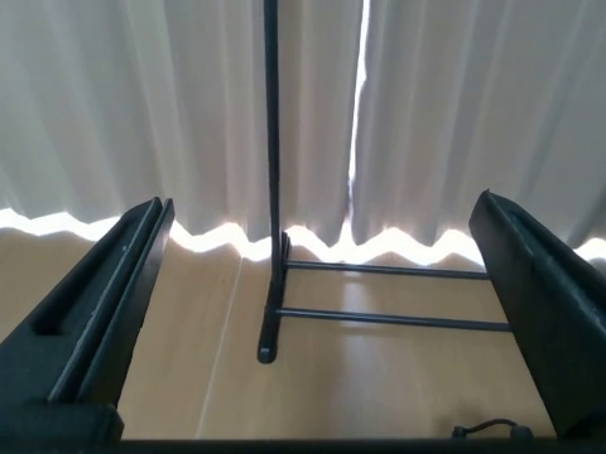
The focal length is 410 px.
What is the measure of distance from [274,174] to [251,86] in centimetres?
20.8

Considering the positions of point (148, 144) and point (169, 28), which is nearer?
point (169, 28)

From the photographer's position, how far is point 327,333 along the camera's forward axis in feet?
3.137

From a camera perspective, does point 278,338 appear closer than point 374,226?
Yes

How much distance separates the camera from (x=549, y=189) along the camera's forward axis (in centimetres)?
103.9

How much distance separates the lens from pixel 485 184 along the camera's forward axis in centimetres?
102.8

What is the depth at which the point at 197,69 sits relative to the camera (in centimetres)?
89.4

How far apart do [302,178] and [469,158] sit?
0.406 metres

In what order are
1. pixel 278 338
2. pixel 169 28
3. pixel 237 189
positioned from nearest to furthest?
pixel 169 28, pixel 278 338, pixel 237 189

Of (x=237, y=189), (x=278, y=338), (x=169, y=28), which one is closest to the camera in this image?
(x=169, y=28)

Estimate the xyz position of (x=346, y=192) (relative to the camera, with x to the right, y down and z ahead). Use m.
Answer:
(0.108, -0.089, 1.051)

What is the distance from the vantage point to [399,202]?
1.093 metres

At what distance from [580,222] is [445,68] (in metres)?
0.563

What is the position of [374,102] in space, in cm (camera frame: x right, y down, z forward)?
(15.3, -27.1, 90.4)

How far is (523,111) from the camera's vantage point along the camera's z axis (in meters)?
0.905

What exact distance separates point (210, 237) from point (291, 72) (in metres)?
0.523

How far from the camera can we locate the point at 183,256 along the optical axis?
1.149 meters

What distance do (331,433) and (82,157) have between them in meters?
0.896

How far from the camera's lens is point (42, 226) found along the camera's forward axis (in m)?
1.233

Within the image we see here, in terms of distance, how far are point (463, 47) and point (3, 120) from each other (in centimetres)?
109.1

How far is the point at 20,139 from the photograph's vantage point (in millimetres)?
1052

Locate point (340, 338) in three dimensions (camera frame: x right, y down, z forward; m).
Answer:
(0.083, 0.251, 0.945)

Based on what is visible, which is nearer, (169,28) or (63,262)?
(169,28)
